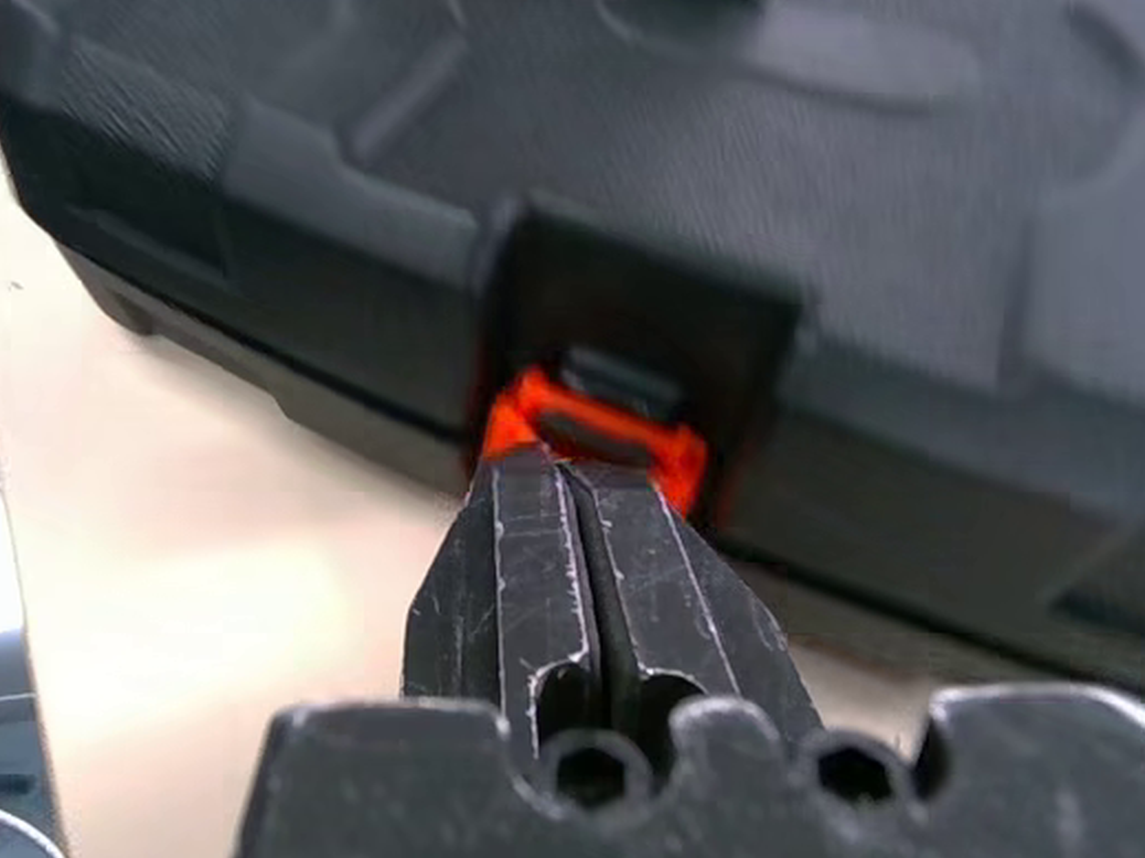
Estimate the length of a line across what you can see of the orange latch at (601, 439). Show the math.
True span ≈ 2.9 cm
Edges: (489, 407), (707, 471)
Span in the image = sqrt((707 - 489)^2 + (471 - 407)^2) = 227 px
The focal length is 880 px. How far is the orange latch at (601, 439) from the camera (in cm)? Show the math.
Depth = focal length * true span / span in the image = 880 * 2.9 / 227 = 11.2 cm
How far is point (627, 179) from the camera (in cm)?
10.5
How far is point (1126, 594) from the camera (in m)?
0.095
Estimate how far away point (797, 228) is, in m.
0.101
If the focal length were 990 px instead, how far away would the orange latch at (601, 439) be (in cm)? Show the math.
Depth = focal length * true span / span in the image = 990 * 2.9 / 227 = 12.6 cm
